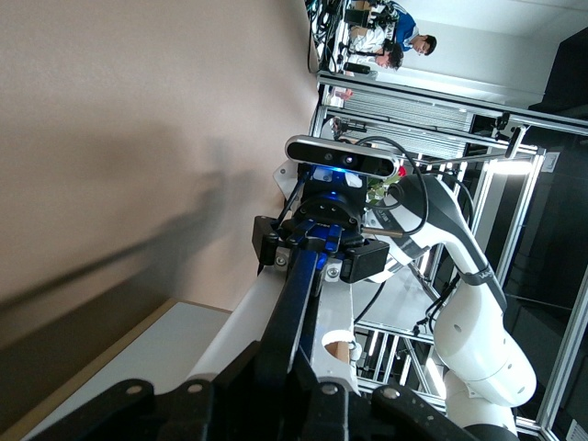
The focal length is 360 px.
1. Is the handle near (299, 303) less than 0.4m out from the lens?
Options: Yes | No
Yes
2. Is point (53, 287) less than 0.1m out from the lens?
Options: No | Yes
No
3. Is point (148, 163) less than 0.1m out from the lens?
Options: No | Yes
No
4. Is point (245, 239) less than 2m out from the lens?
Options: No | Yes
Yes
